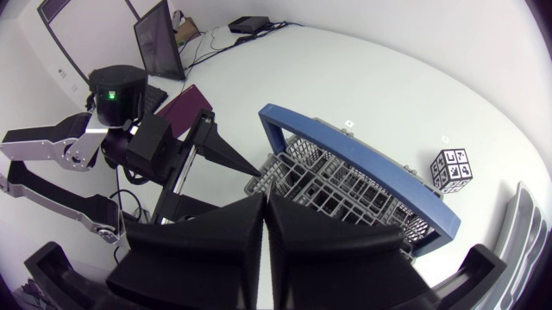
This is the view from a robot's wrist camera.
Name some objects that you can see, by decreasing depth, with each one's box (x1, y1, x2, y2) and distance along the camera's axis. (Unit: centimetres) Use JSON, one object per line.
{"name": "black keyboard", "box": [144, 84, 168, 114], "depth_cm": 75.8}
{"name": "black computer monitor", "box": [134, 0, 185, 80], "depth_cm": 73.8}
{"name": "maroon folder", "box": [156, 84, 212, 138], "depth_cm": 63.5}

